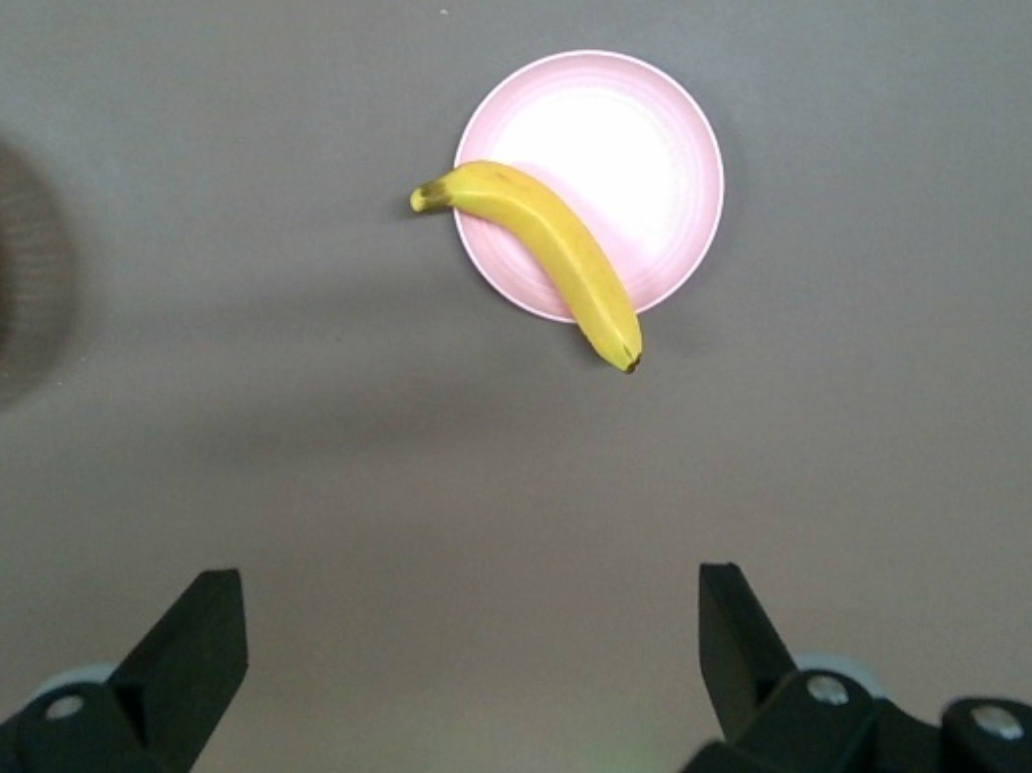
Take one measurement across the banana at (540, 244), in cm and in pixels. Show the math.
Actual size: about 17.0 cm
Opposite edges: (448, 173), (638, 321)
Size in the image = sqrt((638 - 448)^2 + (321 - 173)^2) = 241 px
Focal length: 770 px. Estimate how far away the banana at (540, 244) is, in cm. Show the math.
Depth = focal length * actual size / size in the image = 770 * 17.0 / 241 = 54.3 cm
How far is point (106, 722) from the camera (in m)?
0.10
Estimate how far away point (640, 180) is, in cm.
57.1
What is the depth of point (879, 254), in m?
0.58
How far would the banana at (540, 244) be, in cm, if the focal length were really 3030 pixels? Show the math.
Depth = focal length * actual size / size in the image = 3030 * 17.0 / 241 = 213.7 cm
